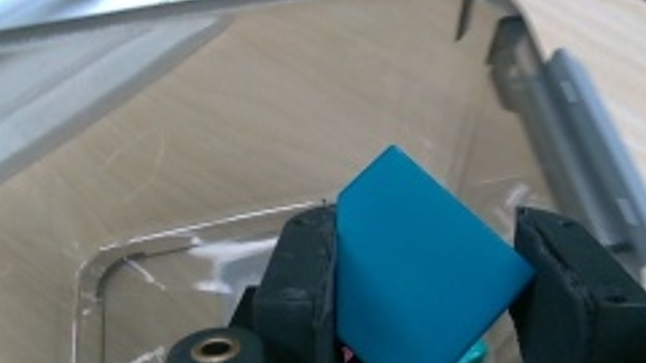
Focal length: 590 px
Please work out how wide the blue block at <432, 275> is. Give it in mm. 29 mm
